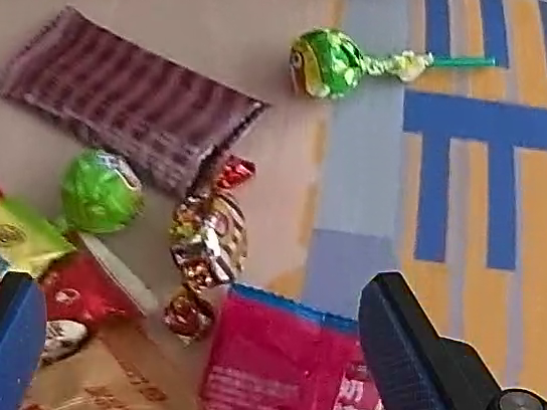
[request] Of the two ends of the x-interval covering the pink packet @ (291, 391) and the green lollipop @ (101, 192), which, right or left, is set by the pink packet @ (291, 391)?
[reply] right
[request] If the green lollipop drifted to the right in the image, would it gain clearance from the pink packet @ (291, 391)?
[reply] no
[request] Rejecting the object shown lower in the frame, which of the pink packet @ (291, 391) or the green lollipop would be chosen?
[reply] the green lollipop
